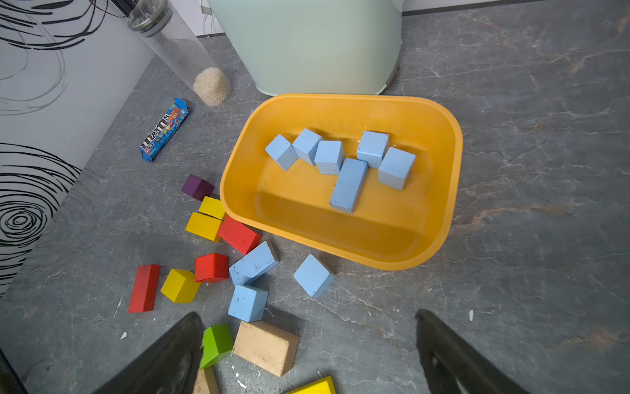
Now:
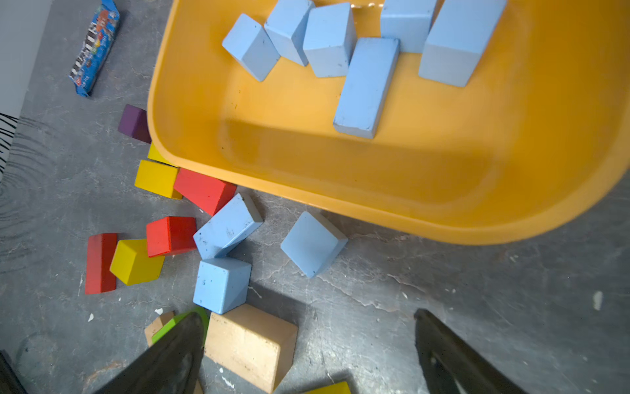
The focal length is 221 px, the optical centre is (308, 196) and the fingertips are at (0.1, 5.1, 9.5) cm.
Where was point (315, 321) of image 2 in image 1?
[311, 333]
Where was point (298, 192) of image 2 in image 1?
[310, 241]
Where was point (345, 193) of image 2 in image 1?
[334, 244]
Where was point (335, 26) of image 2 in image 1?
[333, 151]
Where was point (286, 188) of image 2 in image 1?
[299, 237]
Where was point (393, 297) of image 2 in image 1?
[362, 315]
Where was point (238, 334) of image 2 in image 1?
[260, 335]
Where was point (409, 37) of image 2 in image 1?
[372, 162]
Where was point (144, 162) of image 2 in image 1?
[195, 213]
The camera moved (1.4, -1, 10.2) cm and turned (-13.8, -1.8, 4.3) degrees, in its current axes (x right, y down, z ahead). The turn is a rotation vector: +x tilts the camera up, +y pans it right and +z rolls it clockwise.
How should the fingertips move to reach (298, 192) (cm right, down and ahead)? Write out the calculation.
Same point in image 1: (310, 241)
Lens distortion: small
Without the rotation = (310, 241) rotated by (13.8, 1.8, -4.3) degrees = (318, 187)
Parallax in x = 318 − 298 = 20 px
Pixels from centre = 318 − 308 = 10 px
Depth = (focal length × move right − pixels from centre × move ahead) / parallax = (221 × 1.4 − 10 × 10.2) / 20 = (309.4 − 102) / 20 = 207.4 / 20 = 10.4 cm
Right of the camera = (x − centre x) × depth / focal length = (298 − 308) × 10.4 / 221 = -0.5 cm
Down from the camera = (y − centre y) × depth / focal length = (192 − 196) × 10.4 / 221 = -0.2 cm
Offset = (right, down, depth) − fingertips = (-0.5, -0.2, 10.4) − (0.1, 5.1, 9.5) = (-0.6, -5.3, 0.9) cm
If I closed now, would that point be between the fingertips? no
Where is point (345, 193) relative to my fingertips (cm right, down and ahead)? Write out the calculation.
Same point in image 1: (334, 244)
Lens distortion: small
Without the rotation = (334, 244) rotated by (13.8, 1.8, -4.3) degrees = (342, 188)
Parallax in y = 188 − 193 = -5 px, too small to triangulate
Estimated depth ≈ 15.8 cm
Right of the camera = (x − centre x) × depth / focal length = (345 − 308) × 15.8 / 221 = 2.6 cm
Down from the camera = (y − centre y) × depth / focal length = (193 − 196) × 15.8 / 221 = -0.2 cm
Offset = (right, down, depth) − fingertips = (2.6, -0.2, 15.8) − (0.1, 5.1, 9.5) = (2.5, -5.3, 6.3) cm
If I closed now, would that point be between the fingertips? no
